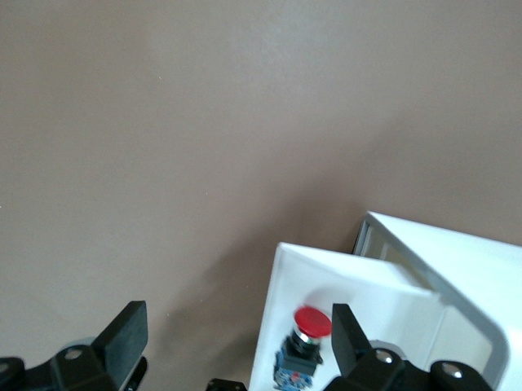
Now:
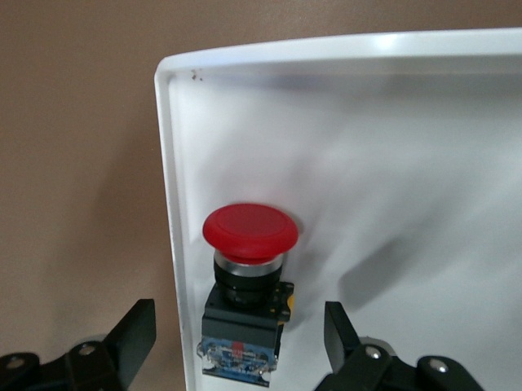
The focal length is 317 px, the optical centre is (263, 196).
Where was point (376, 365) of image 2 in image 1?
on the gripper
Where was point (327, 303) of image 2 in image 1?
on the gripper
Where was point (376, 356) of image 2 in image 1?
on the gripper
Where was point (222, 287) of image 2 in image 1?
moved
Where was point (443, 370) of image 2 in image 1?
on the gripper
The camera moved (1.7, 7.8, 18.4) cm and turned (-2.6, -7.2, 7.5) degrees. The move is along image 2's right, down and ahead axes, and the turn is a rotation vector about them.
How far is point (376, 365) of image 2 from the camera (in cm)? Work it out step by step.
Same point in image 1: it moves with the camera, so can't triangulate
Depth ~ 10.0 cm
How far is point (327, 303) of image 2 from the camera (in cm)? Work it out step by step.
Same point in image 1: it moves with the camera, so can't triangulate
Depth ~ 14.4 cm
